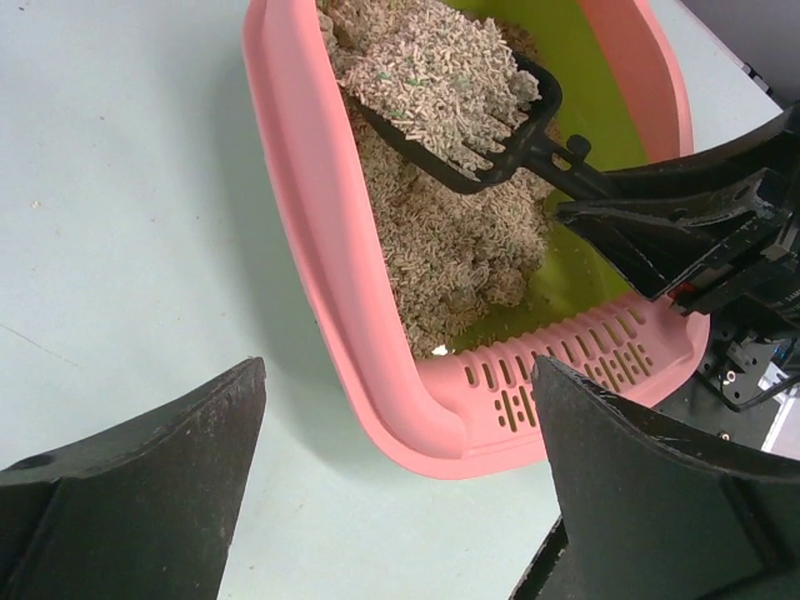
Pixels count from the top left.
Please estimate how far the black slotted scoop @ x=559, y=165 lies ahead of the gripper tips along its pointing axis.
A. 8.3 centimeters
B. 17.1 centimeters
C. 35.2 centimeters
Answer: B
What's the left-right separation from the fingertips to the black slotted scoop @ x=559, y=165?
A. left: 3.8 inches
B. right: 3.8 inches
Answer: B
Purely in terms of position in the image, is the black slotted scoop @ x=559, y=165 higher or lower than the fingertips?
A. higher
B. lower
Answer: A
